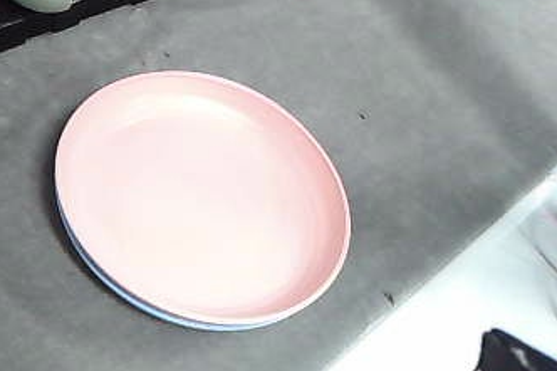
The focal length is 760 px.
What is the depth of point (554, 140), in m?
0.67
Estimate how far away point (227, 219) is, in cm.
52.2
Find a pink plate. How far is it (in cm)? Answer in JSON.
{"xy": [200, 193], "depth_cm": 52.7}
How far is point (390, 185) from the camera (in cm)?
58.8
